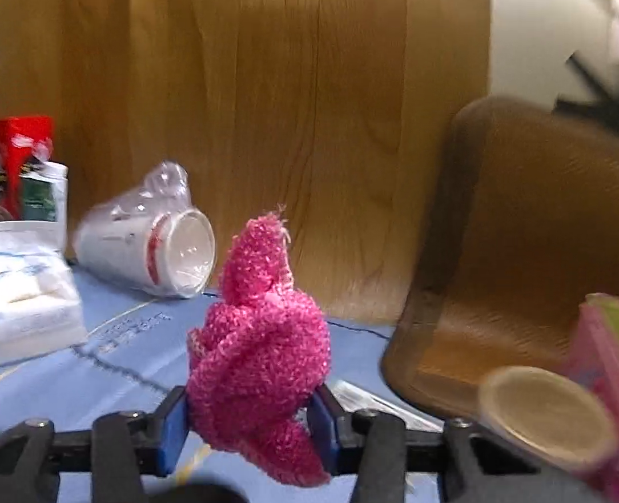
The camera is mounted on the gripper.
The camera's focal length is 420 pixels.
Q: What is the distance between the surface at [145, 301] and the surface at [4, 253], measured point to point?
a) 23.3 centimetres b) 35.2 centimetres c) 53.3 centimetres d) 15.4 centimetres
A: d
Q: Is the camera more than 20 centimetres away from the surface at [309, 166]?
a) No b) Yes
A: b
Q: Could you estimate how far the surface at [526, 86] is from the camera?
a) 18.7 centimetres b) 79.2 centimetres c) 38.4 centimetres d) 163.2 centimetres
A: c
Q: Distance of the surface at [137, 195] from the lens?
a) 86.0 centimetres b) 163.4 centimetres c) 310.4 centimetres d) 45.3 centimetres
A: d
